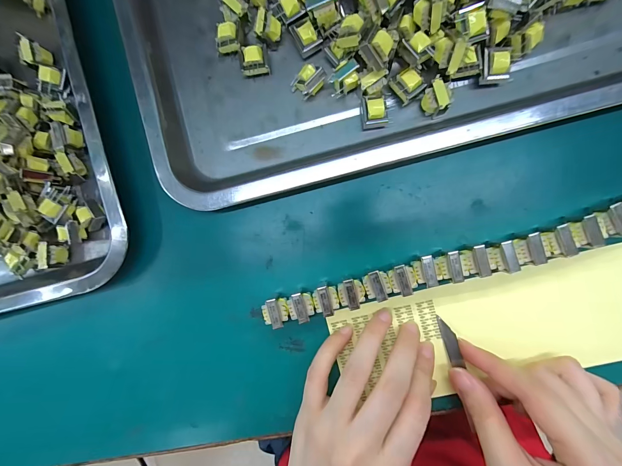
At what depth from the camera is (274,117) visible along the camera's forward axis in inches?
8.48

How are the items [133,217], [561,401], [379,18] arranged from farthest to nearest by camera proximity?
[133,217]
[379,18]
[561,401]

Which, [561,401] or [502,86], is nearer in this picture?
[561,401]

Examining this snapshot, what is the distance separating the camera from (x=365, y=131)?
0.696 ft

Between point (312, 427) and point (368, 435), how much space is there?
0.038 metres

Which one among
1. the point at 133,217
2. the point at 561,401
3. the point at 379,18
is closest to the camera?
the point at 561,401

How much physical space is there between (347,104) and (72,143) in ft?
0.671

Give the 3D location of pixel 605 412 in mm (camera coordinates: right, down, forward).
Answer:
(171, 104, 170)

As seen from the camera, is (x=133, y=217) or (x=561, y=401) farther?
(x=133, y=217)

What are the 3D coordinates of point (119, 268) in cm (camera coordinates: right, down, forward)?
(-13.8, 2.6, 21.1)

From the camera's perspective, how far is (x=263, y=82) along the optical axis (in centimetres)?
21.6

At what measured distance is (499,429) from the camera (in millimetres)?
171

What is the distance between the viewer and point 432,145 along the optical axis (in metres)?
0.187

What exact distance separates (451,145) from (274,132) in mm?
122

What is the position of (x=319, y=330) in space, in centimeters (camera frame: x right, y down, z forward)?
(0.6, 7.2, 21.4)

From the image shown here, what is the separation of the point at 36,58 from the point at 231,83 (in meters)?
0.149

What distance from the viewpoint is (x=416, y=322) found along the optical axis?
0.207m

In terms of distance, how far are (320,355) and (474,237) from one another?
0.133 metres

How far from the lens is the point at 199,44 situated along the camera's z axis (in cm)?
21.8

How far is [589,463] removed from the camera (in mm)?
139

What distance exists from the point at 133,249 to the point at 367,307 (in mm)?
176

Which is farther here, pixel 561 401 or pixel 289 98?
pixel 289 98

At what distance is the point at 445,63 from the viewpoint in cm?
17.9
